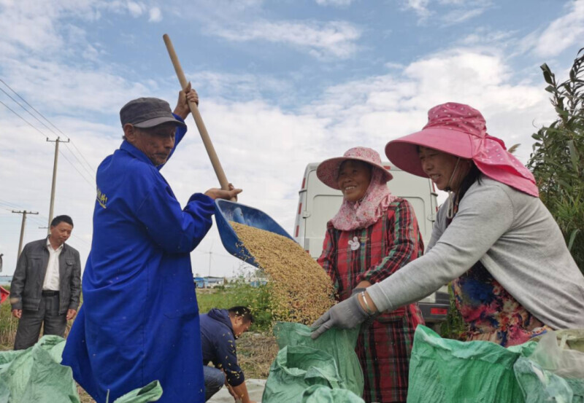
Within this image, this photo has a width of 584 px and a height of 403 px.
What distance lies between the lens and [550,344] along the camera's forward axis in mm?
1225

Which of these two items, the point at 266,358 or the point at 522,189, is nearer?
the point at 522,189

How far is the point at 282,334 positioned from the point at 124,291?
60cm

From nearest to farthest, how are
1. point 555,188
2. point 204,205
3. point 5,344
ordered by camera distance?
point 204,205, point 555,188, point 5,344

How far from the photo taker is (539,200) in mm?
1601

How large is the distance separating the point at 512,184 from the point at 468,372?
59 centimetres

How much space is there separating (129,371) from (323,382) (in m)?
0.66

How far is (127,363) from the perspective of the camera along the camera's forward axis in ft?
5.48

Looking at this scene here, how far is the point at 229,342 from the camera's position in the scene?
3.26 m

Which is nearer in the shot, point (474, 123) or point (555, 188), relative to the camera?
point (474, 123)

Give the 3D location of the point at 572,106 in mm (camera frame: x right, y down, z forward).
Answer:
(2669, -903, 4668)

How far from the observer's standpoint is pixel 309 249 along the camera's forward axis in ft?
18.4

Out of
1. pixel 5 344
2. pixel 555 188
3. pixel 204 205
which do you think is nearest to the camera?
pixel 204 205

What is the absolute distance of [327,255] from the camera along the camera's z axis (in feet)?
7.82

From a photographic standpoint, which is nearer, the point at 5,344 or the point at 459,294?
the point at 459,294

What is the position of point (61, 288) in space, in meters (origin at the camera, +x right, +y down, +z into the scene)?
(-2.44, 0.92, 5.20)

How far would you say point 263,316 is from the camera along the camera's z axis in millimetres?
2104

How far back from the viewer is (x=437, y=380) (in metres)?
1.36

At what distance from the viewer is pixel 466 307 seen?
1703mm

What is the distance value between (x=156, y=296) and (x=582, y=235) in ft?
10.8

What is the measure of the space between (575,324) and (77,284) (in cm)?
496

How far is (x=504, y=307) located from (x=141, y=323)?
1.21m

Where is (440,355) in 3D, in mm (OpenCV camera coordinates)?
(411, 426, 1358)
